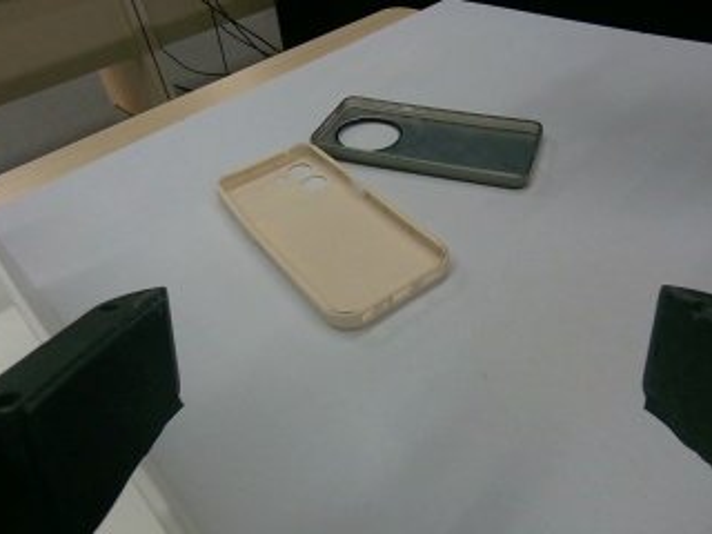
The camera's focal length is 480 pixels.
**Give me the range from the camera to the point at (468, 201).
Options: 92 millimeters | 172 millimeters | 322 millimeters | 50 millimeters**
322 millimeters

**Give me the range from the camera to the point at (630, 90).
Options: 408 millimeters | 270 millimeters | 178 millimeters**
408 millimeters

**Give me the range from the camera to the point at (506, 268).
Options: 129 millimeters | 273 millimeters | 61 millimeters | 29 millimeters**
273 millimeters

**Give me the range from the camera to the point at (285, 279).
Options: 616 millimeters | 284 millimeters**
284 millimeters

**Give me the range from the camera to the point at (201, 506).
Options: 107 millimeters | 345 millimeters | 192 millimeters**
192 millimeters

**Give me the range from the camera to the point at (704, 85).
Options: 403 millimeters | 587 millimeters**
403 millimeters

